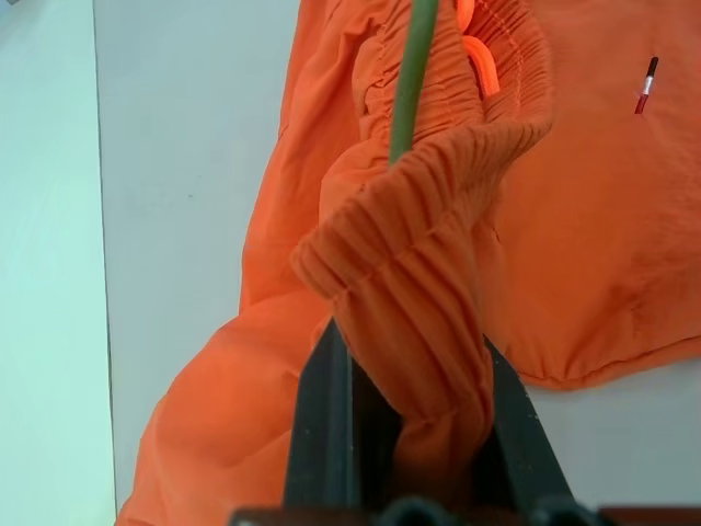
### How far into the scene is the surface at (417,459), counting from the camera in meters? Digits only.
0.060

### How far away from the viewer does the surface at (336,377) sit in meters? Digits only.
0.062

### camera to the surface at (631,205) distance pls
[meters] Digits only.
0.227

### Range to the surface at (682,269) in meters? Digits only.
0.219

### quick check: the surface at (130,351) or the surface at (655,183) closer to cam?
surface at (655,183)

### What's the depth to the surface at (609,381) in meters? Digits only.
0.217

